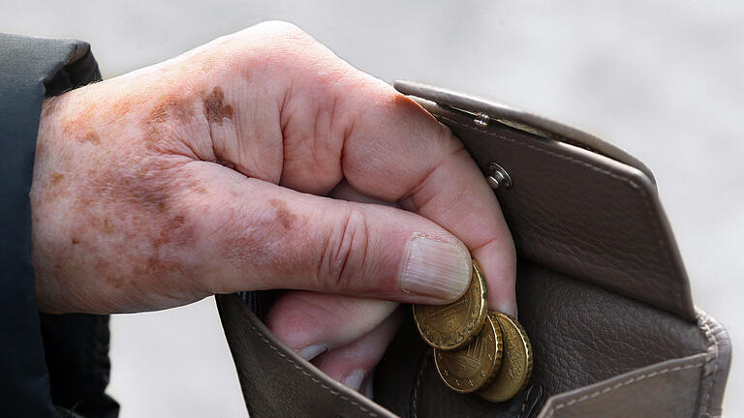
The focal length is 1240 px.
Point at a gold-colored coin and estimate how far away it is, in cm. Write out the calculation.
Pixel: (454, 315)
Edges: (426, 342), (486, 288)
Size in the image = √((486 - 426)² + (342 - 288)²) = 81 px
True size ≈ 2.0 cm
Distance from the camera = focal length · true size / size in the image = 1240 · 2.0 / 81 = 30.6 cm
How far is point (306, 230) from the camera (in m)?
0.30
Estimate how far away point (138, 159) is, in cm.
29.8
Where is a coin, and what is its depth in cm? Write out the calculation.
Pixel: (510, 361)
Edges: (505, 400), (515, 319)
Size in the image = √((515 - 505)² + (400 - 319)²) = 82 px
True size ≈ 2.0 cm
Distance from the camera = focal length · true size / size in the image = 1240 · 2.0 / 82 = 30.2 cm
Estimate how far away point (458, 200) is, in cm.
30.7
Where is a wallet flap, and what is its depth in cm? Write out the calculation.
Pixel: (573, 198)
Edges: (398, 82), (695, 314)
Size in the image = √((695 - 398)² + (314 - 82)²) = 377 px
True size ≈ 8.6 cm
Distance from the camera = focal length · true size / size in the image = 1240 · 8.6 / 377 = 28.3 cm
